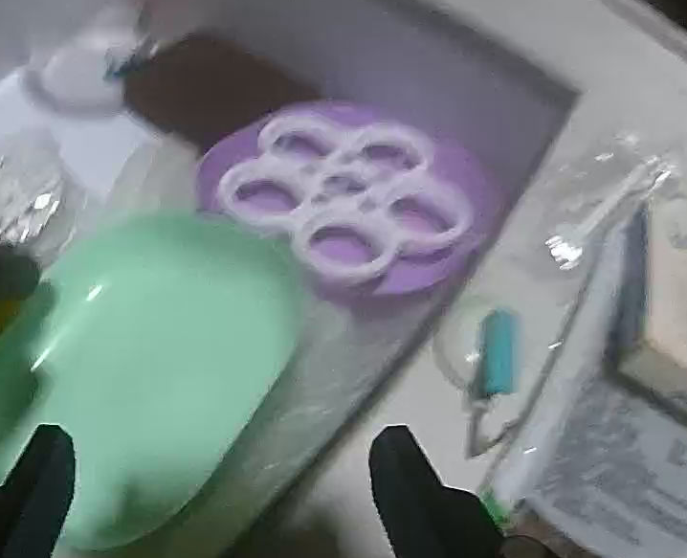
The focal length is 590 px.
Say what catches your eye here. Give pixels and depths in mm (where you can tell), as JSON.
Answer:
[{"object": "green-and-white packet", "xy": [666, 495], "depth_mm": 266}, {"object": "clear packet", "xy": [609, 208]}, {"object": "green plate", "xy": [140, 370], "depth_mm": 222}]

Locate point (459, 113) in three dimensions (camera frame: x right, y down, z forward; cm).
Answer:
(6.0, -8.1, 28.3)

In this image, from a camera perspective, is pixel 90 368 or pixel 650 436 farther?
pixel 650 436

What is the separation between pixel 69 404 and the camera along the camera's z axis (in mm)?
214

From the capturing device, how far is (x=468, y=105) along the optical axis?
27.6cm

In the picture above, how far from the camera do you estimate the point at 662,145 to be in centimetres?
38.3

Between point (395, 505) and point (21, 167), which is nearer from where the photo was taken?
point (395, 505)

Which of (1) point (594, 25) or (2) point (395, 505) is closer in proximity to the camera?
(2) point (395, 505)

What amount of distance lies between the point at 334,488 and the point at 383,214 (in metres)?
0.125

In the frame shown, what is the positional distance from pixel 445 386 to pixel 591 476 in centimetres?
9.0

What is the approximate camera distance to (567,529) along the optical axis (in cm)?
25.1

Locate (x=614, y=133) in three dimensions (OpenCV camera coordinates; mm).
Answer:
(189, -96, 362)

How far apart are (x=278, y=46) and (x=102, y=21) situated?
103 millimetres

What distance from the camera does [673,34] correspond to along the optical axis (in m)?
0.448

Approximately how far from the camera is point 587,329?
30.0 cm

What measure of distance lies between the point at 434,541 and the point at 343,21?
26.1 cm

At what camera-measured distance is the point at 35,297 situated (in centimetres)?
22.0

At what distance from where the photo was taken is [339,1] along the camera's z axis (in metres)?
0.275
